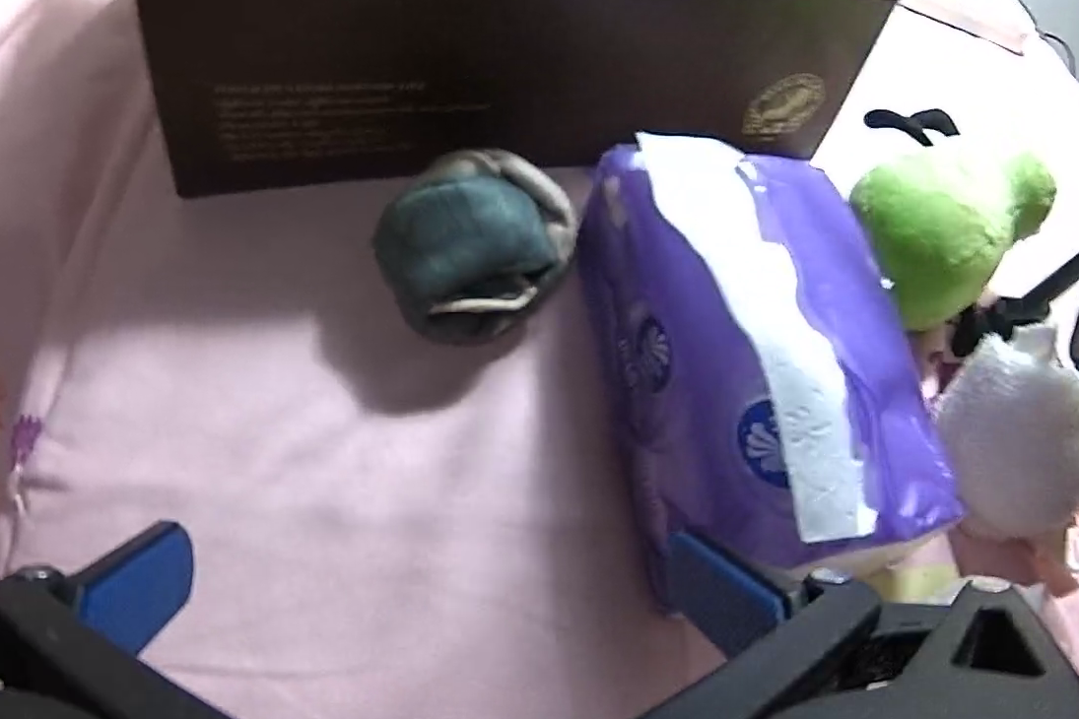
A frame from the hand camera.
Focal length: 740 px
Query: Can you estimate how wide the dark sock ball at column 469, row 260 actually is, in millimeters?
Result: 72mm
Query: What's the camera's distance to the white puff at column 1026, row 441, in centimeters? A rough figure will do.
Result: 21cm
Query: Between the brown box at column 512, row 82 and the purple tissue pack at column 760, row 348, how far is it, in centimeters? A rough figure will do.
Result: 14cm
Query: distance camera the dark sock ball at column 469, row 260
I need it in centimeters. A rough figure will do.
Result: 24cm
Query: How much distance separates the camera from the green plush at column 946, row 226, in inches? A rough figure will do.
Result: 10in
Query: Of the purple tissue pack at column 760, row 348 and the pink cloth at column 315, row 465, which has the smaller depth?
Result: The purple tissue pack
